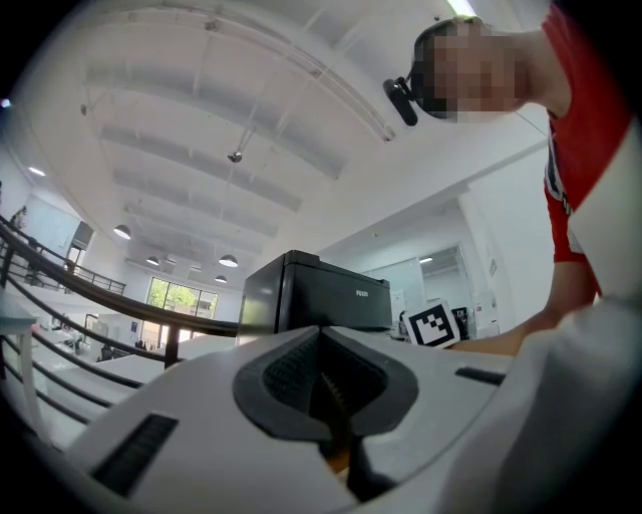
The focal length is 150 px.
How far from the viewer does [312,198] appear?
11.190ft

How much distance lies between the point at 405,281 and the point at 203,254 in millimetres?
7418

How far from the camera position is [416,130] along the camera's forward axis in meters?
1.505

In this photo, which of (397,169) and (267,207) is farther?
(267,207)

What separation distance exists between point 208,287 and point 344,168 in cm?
704.9

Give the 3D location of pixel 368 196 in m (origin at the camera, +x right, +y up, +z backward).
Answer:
(0.693, 0.818, -1.988)

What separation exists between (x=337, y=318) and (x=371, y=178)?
2.238m

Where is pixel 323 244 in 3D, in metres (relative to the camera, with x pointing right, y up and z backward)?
(0.076, 0.174, -2.555)

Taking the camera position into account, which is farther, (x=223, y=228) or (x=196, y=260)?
(x=196, y=260)

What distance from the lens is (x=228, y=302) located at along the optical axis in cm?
614.0

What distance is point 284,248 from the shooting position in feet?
12.858

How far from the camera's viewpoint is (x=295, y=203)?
3.781 metres

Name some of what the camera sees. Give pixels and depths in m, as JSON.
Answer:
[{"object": "fridge", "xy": [312, 295], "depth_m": 0.302}]

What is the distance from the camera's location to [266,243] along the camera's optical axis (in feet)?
17.697

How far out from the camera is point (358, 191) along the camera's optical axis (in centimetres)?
217.8

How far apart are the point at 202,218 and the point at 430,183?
550.0cm

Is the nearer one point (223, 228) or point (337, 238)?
point (337, 238)

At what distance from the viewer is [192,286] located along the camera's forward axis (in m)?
5.517
